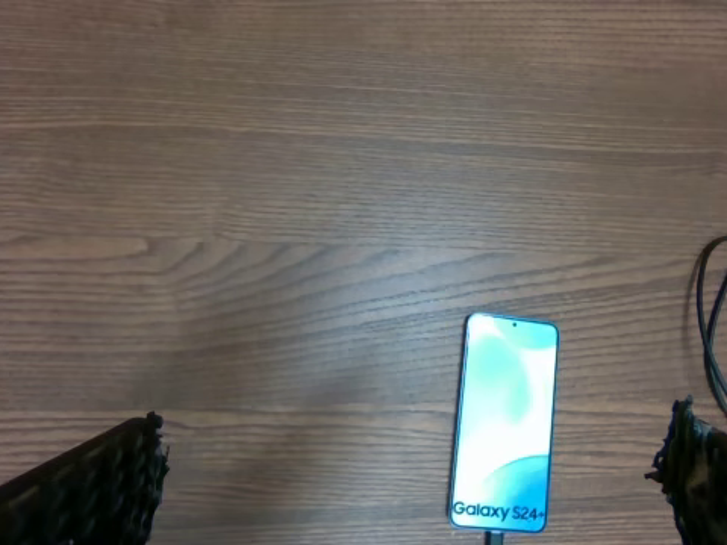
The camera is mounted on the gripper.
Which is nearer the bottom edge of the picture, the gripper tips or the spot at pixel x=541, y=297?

The gripper tips

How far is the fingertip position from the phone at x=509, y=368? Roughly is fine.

About 30cm

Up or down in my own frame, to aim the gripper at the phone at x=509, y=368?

Down

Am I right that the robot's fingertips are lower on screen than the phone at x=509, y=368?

Yes

